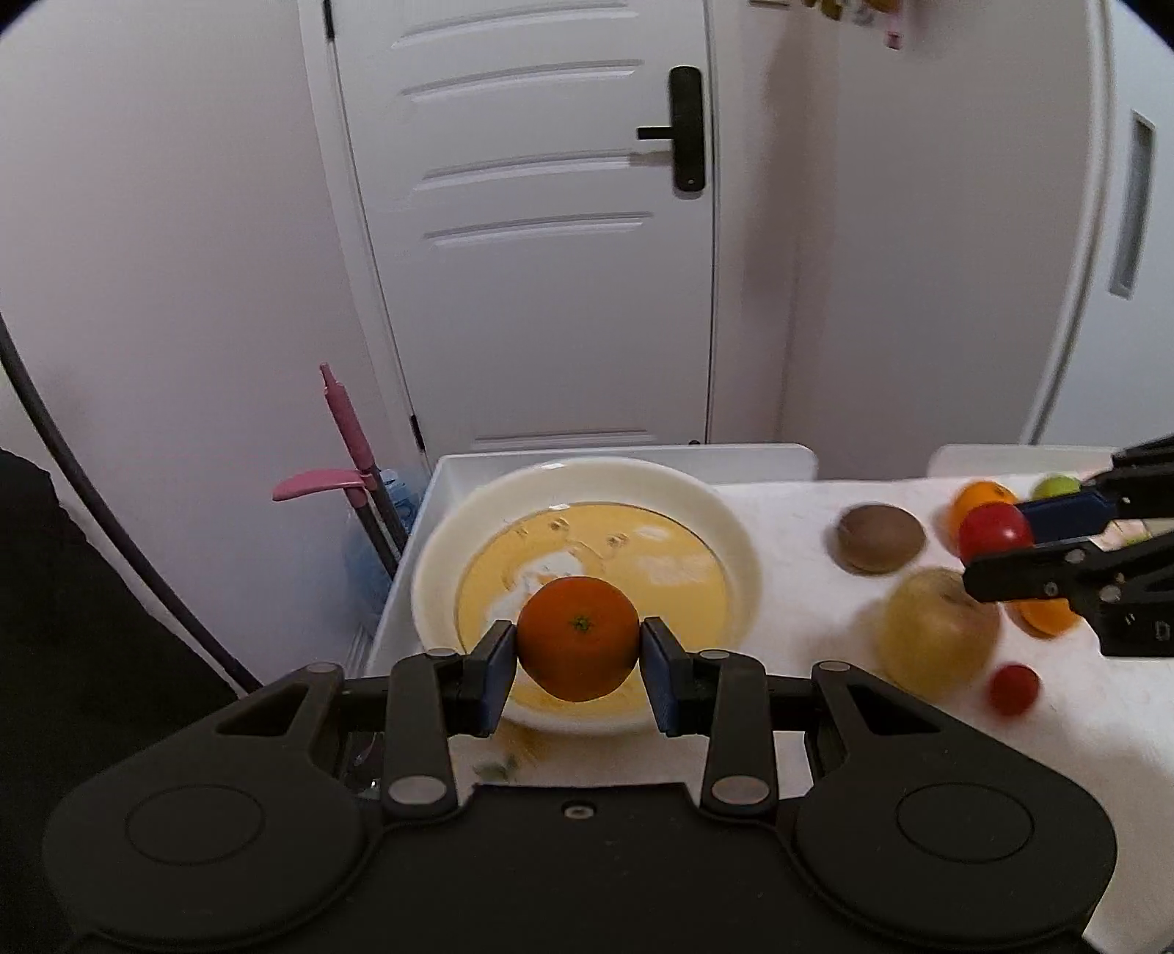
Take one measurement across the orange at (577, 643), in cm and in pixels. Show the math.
True size ≈ 3.4 cm
Opposite edges: (577, 577), (577, 701)
Size in pixels = 701 - 577 = 124 px
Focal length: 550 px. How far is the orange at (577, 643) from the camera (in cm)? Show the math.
Distance = focal length · true size / size in pixels = 550 · 3.4 / 124 = 15.1 cm
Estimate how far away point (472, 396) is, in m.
1.313
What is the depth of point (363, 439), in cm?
48.9
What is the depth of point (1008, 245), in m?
0.387
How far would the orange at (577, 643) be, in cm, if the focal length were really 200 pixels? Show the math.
Distance = focal length · true size / size in pixels = 200 · 3.4 / 124 = 5.5 cm
